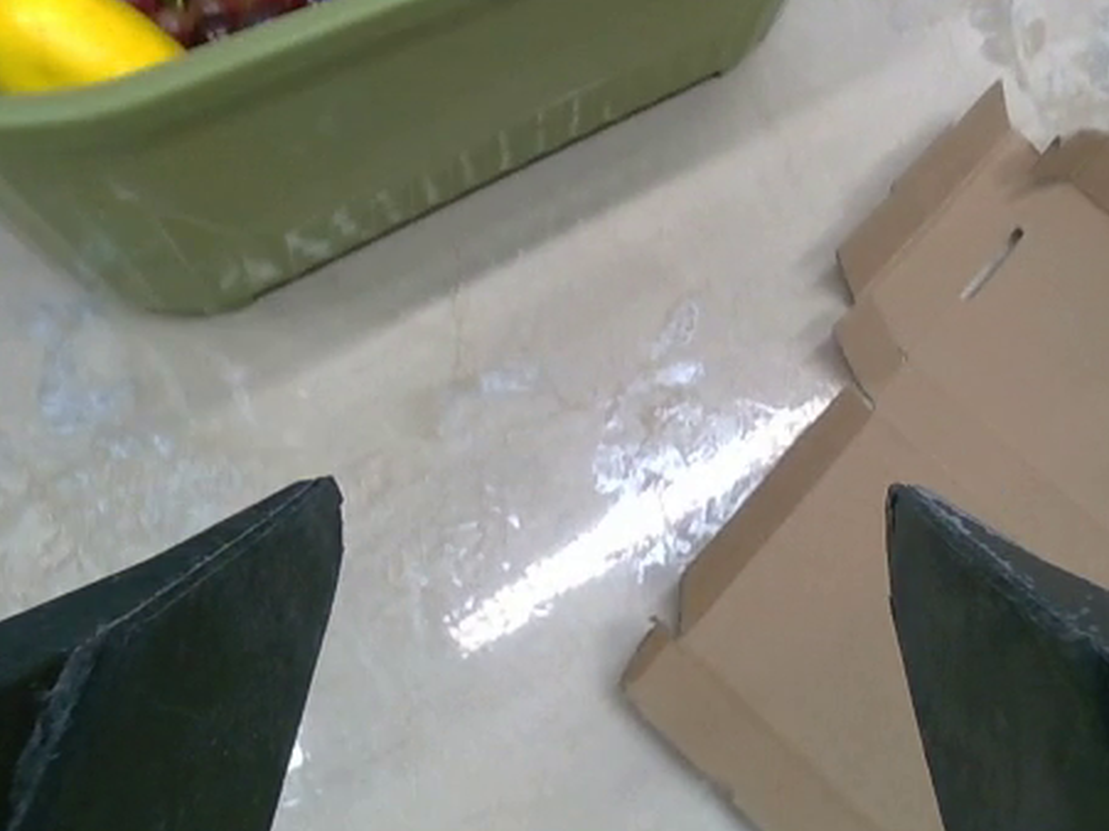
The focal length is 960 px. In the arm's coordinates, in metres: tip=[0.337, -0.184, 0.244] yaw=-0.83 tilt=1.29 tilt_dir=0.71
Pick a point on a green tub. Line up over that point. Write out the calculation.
Green tub: at (190, 183)
Going straight down, the gripper lands at: (555, 675)
Error right in the picture ≈ -0.114 m
Error up in the picture ≈ 0.118 m
Picture right, in the arm's axes = (cos(yaw), sin(yaw)) = (cos(-0.83), sin(-0.83)) = (0.675, -0.738)
Picture up, in the arm's axes = (-sin(yaw), cos(yaw)) = (0.738, 0.675)
Move = error right · picture right + error up · picture up = -0.114 · (0.675, -0.738) + 0.118 · (0.738, 0.675) = (0.010, 0.164) m
Target = tip + move = (0.337, -0.184) + (0.010, 0.164) = (0.347, -0.020) m
Distance to move = √(0.010² + 0.164²) = 0.164 m
Lined up before the move (within 0.02 m)? 0.164 ≥ 0.02, so no
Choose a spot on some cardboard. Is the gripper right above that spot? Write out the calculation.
Cardboard: at (1080, 362)
Going straight down, the gripper lands at: (555, 675)
Error right in the picture ≈ 0.231 m
Error up in the picture ≈ 0.137 m
Picture right, in the arm's axes = (cos(yaw), sin(yaw)) = (cos(-0.83), sin(-0.83)) = (0.675, -0.738)
Picture up, in the arm's axes = (-sin(yaw), cos(yaw)) = (0.738, 0.675)
Move = error right · picture right + error up · picture up = 0.231 · (0.675, -0.738) + 0.137 · (0.738, 0.675) = (0.257, -0.078) m
Target = tip + move = (0.337, -0.184) + (0.257, -0.078) = (0.594, -0.262) m
Distance to move = √(0.257² + (-0.078)²) = 0.269 m
Lined up (within 0.02 m)? 0.269 ≥ 0.02, so no
